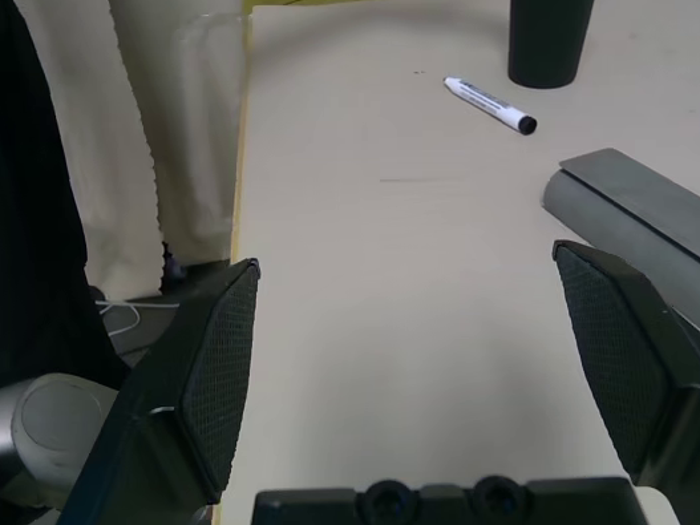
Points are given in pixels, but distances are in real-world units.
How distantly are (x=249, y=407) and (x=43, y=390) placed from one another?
0.278 metres

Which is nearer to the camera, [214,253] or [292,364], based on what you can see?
[292,364]

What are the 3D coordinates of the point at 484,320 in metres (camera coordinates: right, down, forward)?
(0.068, 0.030, 0.264)

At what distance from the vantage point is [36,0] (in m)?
0.969

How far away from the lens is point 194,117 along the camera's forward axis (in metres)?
1.216

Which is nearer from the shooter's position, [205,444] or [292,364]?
[205,444]

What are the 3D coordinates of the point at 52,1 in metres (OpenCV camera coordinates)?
(-0.560, -0.491, 0.973)

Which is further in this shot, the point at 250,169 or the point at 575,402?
the point at 250,169

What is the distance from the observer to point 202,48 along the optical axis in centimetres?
111.9

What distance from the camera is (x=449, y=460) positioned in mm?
212

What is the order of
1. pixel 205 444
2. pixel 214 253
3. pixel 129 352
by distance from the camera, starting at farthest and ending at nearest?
1. pixel 214 253
2. pixel 129 352
3. pixel 205 444

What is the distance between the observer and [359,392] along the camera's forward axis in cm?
23.9

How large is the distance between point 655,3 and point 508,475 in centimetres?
63.5

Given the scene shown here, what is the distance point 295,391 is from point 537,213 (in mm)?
188

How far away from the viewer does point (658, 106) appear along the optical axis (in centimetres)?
41.2

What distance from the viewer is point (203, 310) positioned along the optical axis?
102 millimetres

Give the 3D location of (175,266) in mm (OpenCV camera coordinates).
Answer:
(-473, 10, 1435)

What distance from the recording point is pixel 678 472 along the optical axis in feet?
0.277

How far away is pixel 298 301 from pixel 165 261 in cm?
121.7

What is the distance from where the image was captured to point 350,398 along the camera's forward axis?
0.778ft

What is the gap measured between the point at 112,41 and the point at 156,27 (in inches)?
3.86

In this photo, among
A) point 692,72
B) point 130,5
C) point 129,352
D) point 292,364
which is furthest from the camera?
point 129,352

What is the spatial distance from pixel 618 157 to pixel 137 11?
1.065 meters
